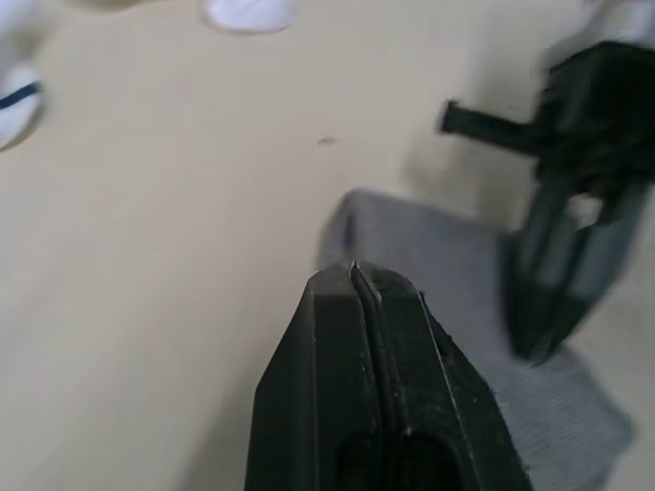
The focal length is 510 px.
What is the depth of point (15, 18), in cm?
23.5
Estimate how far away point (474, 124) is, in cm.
19.0
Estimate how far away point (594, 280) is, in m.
0.154
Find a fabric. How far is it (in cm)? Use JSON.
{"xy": [569, 432], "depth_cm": 15.4}
